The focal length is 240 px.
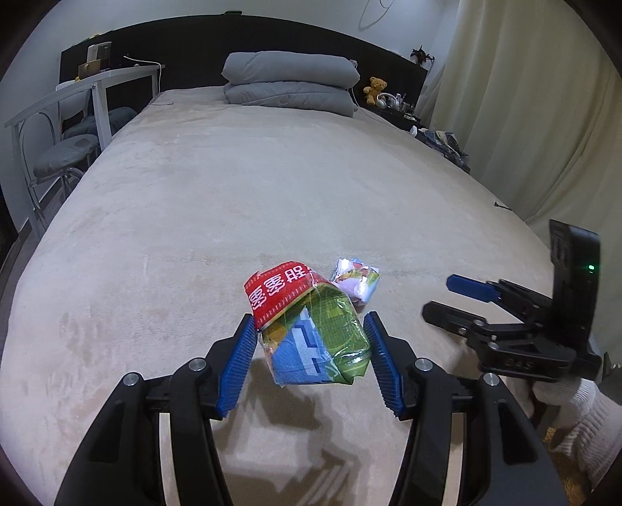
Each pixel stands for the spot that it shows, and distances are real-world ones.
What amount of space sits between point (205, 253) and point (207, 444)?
9.11 inches

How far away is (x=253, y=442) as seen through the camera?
142mm

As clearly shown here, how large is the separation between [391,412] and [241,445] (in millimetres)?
135

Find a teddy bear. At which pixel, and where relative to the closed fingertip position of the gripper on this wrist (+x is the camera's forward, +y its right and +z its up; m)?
(376, 90), offset (1.439, 0.526, 1.438)

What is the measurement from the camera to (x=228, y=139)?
0.53m

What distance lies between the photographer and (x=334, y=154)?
56.4 cm

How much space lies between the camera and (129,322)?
0.17 m

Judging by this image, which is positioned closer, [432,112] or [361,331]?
[361,331]

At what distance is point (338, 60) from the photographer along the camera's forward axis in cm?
92.3

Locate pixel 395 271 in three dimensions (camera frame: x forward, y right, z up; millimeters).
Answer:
(306, 111, -15)

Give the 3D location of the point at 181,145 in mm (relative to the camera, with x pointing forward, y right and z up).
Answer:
(459, -311, 271)

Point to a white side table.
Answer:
(102, 111)

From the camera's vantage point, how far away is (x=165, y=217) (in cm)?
27.3

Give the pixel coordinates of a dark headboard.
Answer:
[194, 43]

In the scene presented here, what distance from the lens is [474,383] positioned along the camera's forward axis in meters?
0.06

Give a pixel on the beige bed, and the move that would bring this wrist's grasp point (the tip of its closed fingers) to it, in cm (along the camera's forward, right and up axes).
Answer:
(233, 202), offset (19.9, -11.5, 11.8)

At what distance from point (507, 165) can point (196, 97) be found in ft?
6.18

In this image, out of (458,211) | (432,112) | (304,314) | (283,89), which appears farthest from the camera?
(432,112)

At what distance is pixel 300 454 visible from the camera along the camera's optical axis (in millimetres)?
142

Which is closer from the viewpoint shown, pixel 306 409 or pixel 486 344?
pixel 486 344

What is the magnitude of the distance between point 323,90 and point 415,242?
1033 mm
